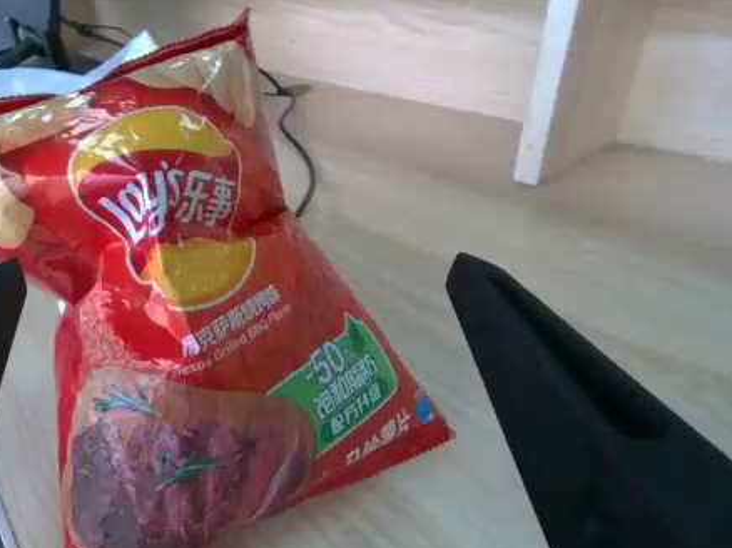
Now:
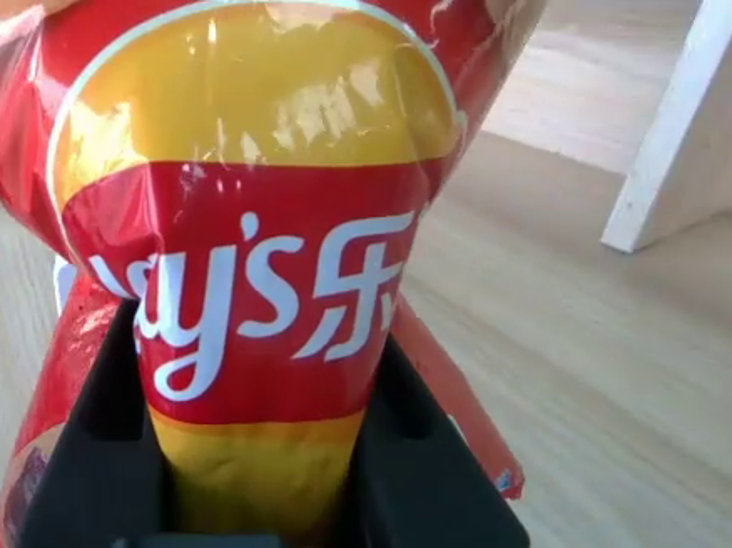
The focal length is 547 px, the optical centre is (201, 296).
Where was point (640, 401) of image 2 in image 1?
[541, 294]
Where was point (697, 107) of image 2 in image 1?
[564, 63]
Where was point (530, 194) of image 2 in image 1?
[455, 150]
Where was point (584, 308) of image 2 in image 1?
[499, 233]
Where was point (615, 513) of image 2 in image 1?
hidden
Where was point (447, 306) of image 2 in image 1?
[390, 246]
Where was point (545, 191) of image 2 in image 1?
[467, 146]
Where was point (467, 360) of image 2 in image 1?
[408, 283]
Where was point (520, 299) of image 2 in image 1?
[449, 234]
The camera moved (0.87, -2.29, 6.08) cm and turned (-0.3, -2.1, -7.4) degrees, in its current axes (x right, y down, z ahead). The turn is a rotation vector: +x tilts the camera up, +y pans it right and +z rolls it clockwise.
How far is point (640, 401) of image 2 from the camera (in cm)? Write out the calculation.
Match in image 1: (541, 294)
Lens distortion: small
Without the rotation = (541, 294) rotated by (0.3, 2.1, 7.4) degrees = (567, 337)
Shift in x = 567 − 640 = -73 px
Pixels from centre = 567 − 201 = 366 px
Depth = (focal length × move right − pixels from centre × move ahead) / shift = (547 × 0.87 − 366 × 6.08) / (-73) = (475.89 − 2225.28) / (-73) = -1749.39 / (-73) = 24.0 cm
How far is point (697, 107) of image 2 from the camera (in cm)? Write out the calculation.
Match in image 1: (564, 63)
Lens distortion: small
Without the rotation = (564, 63) rotated by (0.3, 2.1, 7.4) degrees = (623, 105)
Shift in x = 623 − 697 = -74 px
Pixels from centre = 623 − 201 = 422 px
Depth = (focal length × move right − pixels from centre × move ahead) / shift = (547 × 0.87 − 422 × 6.08) / (-74) = (475.89 − 2565.76) / (-74) = -2089.87 / (-74) = 28.2 cm
